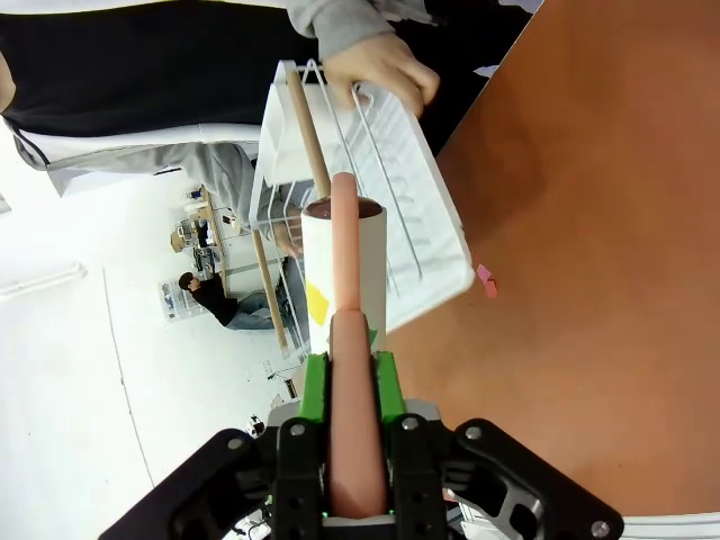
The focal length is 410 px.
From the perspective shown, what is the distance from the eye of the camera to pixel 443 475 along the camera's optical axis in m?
0.102

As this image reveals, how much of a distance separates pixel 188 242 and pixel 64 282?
209.4 cm

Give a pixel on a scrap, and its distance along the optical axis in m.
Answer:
[487,281], 0.597 m

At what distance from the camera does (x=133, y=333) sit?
5022 millimetres

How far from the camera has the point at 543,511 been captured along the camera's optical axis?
7.6 centimetres

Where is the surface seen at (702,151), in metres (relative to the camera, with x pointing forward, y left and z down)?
(0.262, -0.307, -0.114)

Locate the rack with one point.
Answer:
(434, 225)

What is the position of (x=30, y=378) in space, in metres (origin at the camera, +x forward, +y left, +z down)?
(4.189, 4.549, 1.394)

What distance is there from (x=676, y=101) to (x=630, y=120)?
0.059 m

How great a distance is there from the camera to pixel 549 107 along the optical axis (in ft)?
1.355

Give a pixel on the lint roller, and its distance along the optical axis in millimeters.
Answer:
[343,260], 181 millimeters

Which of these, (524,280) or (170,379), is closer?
(524,280)

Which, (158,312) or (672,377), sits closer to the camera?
(672,377)

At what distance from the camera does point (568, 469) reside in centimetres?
49.4

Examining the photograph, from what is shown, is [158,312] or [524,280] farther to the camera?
[158,312]

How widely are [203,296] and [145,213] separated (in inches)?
53.39

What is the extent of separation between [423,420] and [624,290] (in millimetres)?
384

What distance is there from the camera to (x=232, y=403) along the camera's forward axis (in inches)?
199.62

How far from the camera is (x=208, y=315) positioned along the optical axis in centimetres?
551.8

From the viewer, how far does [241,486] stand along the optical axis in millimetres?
100
